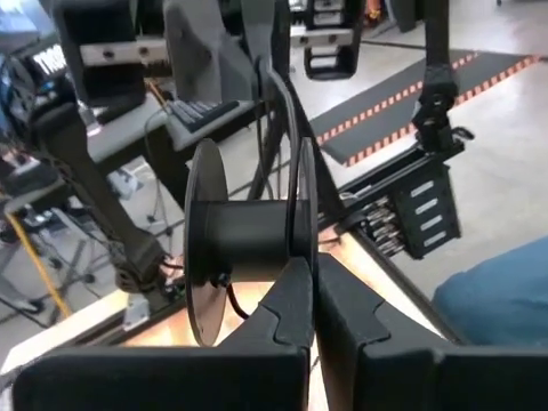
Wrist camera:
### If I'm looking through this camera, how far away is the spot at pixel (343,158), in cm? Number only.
241

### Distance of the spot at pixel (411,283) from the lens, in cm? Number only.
52

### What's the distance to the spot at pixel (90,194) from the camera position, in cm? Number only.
54

